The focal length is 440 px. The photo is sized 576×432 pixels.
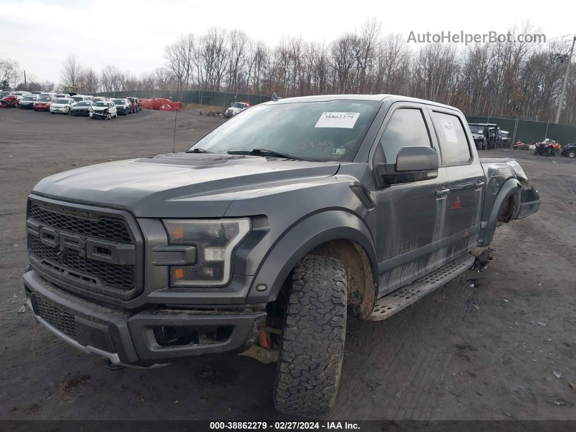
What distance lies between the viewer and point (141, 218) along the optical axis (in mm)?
2027

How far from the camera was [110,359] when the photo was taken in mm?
2100

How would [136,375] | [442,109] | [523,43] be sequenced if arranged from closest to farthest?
[136,375], [442,109], [523,43]

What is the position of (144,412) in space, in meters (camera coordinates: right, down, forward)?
(-0.82, 1.12, 2.52)

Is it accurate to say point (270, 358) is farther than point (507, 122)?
No

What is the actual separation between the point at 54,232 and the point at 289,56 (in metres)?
68.8

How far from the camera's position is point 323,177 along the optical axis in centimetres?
265

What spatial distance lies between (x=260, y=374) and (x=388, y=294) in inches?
43.5

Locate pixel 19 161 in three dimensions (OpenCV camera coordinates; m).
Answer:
(-7.34, -1.49, 12.12)

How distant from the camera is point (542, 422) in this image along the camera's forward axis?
103 inches

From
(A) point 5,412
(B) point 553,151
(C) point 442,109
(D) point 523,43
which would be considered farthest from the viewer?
(D) point 523,43

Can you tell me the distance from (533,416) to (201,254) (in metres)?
2.23

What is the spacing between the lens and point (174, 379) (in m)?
2.88

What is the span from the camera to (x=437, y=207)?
3590 mm

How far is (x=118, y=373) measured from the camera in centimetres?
290

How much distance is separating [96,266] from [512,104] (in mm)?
61902

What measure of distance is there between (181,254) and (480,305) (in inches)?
134

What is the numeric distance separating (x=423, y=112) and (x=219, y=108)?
199ft

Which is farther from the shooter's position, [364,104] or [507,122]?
[507,122]

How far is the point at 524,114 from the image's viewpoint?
185ft

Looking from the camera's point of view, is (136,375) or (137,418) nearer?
(137,418)

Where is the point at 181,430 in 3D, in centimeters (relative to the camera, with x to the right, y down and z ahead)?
(-58, 115, 239)

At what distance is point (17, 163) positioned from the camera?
1173cm
